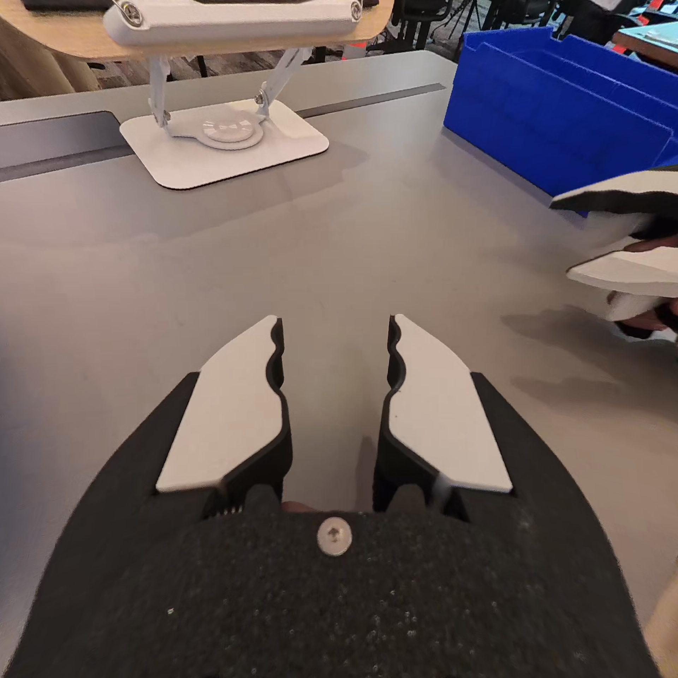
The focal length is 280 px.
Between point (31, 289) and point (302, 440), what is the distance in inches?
9.70

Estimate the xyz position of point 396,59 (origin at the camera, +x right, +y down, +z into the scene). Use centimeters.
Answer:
(12.2, -59.1, 60.2)

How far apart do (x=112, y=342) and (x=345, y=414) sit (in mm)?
180

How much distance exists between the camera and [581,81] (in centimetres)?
44.2

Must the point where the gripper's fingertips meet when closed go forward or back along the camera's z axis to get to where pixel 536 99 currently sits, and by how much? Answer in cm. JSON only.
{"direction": "forward", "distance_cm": 19.8}

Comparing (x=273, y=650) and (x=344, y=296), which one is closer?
(x=273, y=650)

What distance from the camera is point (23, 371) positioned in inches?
7.57

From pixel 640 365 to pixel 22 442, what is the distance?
464 mm

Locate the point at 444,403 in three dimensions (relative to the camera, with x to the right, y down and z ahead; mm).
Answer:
(30, 18, 80)

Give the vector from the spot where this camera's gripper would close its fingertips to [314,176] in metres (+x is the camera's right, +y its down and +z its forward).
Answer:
(-0.029, -0.190, 0.205)

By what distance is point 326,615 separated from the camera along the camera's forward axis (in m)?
0.04

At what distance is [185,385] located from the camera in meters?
0.09

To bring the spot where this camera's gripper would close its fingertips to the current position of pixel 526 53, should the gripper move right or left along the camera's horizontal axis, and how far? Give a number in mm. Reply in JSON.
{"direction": "right", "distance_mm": 300}

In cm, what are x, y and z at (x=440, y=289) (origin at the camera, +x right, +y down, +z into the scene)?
(9.7, -4.8, 27.2)

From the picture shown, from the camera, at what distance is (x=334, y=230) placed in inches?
11.84

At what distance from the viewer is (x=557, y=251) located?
12.70 inches

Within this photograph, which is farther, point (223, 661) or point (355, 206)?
point (355, 206)

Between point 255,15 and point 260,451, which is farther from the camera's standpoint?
point 255,15

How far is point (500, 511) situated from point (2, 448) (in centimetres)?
25.8

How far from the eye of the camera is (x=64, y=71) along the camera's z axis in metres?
0.99

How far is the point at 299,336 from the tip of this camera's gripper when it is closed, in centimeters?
9.2

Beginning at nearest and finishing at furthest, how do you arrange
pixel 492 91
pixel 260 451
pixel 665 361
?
pixel 260 451
pixel 665 361
pixel 492 91

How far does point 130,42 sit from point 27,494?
0.30m

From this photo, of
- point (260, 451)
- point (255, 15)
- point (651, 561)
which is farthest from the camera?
point (255, 15)

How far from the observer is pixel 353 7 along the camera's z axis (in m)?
0.26

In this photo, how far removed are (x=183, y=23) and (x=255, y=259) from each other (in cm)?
16.3

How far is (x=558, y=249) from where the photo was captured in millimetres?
324
